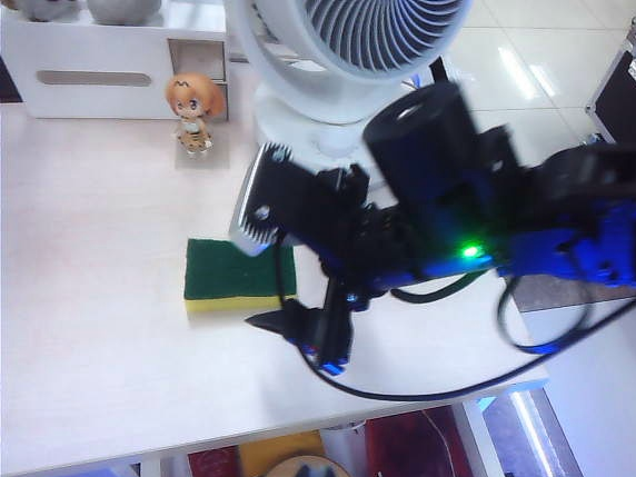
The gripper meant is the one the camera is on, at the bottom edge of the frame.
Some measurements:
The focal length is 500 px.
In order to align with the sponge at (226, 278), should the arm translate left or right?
Left
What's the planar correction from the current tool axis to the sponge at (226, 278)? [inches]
Left: 4.9 in; down: 6.3 in
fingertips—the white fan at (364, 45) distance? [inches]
~17.2 in
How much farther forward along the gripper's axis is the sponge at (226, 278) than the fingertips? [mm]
~346 mm
